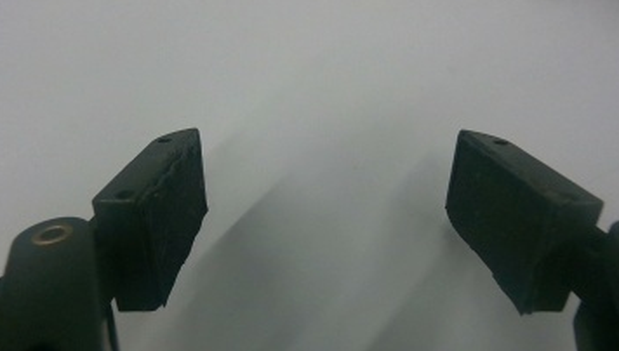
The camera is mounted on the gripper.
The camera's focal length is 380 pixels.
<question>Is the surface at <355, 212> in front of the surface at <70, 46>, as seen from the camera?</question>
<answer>Yes.</answer>
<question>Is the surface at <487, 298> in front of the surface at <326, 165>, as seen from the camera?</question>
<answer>Yes.</answer>
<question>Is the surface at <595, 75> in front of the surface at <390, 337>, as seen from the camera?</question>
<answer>No.</answer>
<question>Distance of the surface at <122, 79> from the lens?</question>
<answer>Somewhere near 144 millimeters.</answer>
